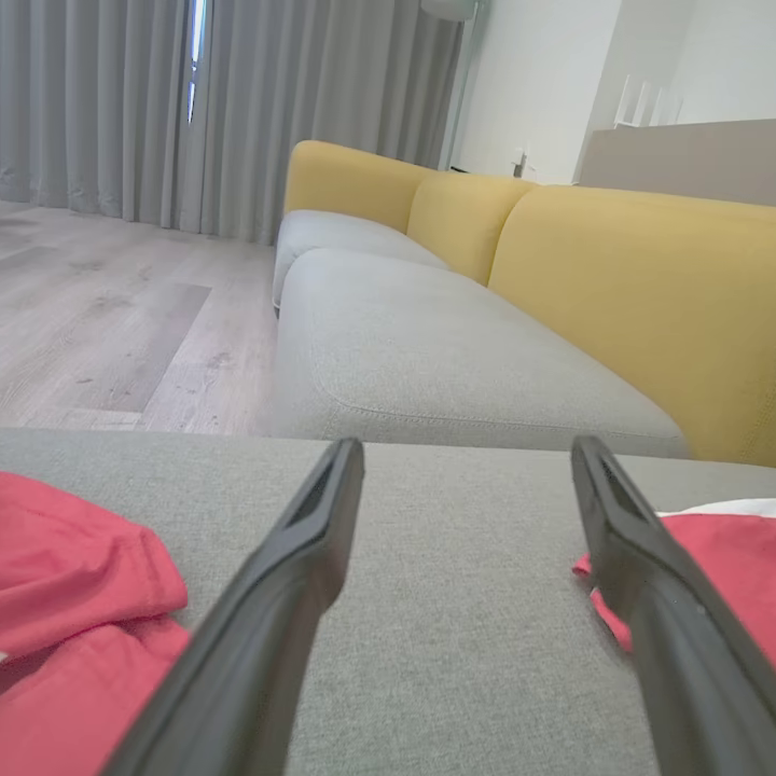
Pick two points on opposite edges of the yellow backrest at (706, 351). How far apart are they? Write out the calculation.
Real span ≈ 40.5 cm
Edges: (689, 441), (736, 204)
Apparent span = √((736 − 689)² + (441 − 204)²) = 242 px
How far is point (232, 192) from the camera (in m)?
3.12
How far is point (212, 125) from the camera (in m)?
2.95
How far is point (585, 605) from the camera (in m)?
0.29
